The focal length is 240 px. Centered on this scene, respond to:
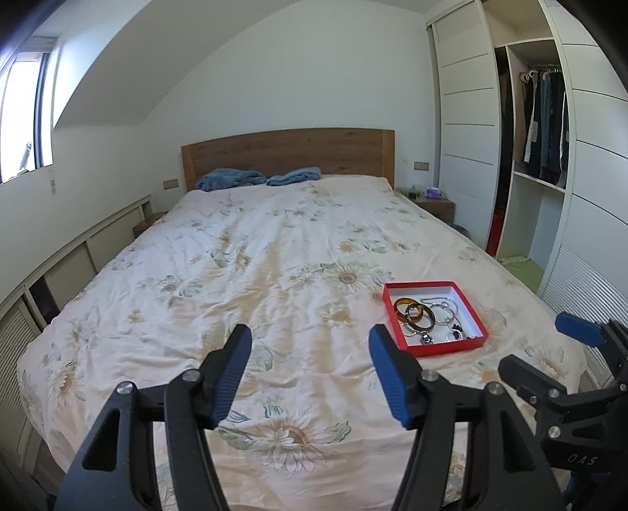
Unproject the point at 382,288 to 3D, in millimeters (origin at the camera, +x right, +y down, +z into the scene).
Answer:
(189, 61, 611)

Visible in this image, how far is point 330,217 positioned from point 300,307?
668 mm

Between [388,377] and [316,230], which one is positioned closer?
[388,377]

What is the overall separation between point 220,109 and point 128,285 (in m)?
1.710

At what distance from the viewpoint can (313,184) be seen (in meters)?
1.562

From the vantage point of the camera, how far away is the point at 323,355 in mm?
442

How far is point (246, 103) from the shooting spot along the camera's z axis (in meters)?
1.650

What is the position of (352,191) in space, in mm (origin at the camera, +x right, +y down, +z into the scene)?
(278, -490, 1552)

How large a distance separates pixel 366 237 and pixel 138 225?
1.960m

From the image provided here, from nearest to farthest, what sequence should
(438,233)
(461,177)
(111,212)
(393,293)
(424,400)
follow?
(424,400) < (393,293) < (438,233) < (111,212) < (461,177)

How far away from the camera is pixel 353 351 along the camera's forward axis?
447 mm

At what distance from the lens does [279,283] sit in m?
0.660

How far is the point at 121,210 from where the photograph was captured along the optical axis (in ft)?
4.910

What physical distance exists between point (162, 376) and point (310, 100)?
6.872 feet

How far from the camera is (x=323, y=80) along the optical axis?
1.610 m

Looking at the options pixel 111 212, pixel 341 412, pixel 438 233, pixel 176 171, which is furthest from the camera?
pixel 176 171

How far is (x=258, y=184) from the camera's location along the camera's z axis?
1.685 metres

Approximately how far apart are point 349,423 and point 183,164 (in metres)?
2.213

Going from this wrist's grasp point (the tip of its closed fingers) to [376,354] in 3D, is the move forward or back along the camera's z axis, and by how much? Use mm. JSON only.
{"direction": "back", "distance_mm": 24}

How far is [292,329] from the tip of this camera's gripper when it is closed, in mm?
394

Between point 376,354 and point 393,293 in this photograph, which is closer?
point 376,354

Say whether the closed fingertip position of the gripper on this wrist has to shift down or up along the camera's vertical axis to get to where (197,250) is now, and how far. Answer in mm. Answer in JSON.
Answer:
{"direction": "up", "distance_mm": 91}

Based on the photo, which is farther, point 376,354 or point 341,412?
point 341,412

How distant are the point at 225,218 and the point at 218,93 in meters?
1.319

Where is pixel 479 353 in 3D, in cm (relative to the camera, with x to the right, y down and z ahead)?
(35.1, 18.3, 38.6)

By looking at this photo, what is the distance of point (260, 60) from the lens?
1478 mm

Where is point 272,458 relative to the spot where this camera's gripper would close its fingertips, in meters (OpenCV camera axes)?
(-0.053, 0.234, 0.122)
